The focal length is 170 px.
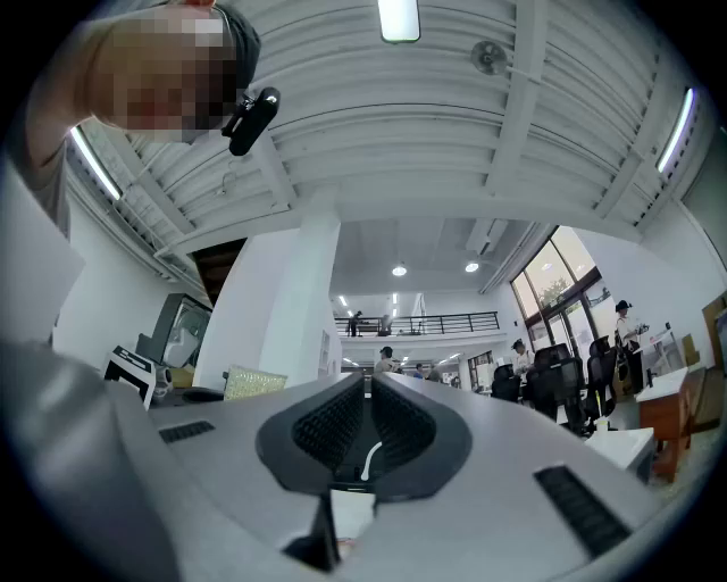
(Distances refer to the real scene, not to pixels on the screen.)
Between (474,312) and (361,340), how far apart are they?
464.5 cm

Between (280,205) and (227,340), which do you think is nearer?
(227,340)

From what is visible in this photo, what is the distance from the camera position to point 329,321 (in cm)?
334.8

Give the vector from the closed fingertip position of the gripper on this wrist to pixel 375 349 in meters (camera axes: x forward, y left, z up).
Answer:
(5.925, -0.265, -2.141)

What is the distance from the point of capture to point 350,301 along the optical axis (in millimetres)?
7136

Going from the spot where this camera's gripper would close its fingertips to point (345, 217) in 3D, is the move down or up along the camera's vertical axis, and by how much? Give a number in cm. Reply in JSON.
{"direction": "up", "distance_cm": 67.7}

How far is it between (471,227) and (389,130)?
16.048 ft

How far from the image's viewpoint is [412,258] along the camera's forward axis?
5.996 m

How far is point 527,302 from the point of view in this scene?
4656mm

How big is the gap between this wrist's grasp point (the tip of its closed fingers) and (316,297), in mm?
849

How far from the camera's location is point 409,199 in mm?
1258

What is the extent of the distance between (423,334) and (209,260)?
20.868 ft

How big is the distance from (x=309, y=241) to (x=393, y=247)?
4888 millimetres

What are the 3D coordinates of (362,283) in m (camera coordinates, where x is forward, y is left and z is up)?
(6.896, 0.216, 0.221)

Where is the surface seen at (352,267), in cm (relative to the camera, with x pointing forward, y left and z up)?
(644.7, 59.0, 81.1)

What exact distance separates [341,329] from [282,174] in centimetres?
601.5

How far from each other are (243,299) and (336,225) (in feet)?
3.400

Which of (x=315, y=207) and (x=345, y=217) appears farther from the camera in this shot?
(x=345, y=217)

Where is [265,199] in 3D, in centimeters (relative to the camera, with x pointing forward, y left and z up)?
(140.5, 99.4, 86.5)

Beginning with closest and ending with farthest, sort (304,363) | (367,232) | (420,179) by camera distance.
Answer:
(304,363), (420,179), (367,232)

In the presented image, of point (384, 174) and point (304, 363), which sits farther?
point (384, 174)

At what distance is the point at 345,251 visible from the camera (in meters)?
5.945

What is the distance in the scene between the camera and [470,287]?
6.592 metres

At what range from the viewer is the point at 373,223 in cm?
499.1

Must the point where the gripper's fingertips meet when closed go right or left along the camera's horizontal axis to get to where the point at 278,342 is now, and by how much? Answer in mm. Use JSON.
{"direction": "left", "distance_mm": 405}

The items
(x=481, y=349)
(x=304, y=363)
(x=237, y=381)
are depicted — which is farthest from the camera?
(x=481, y=349)

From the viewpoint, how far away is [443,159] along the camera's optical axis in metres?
1.154
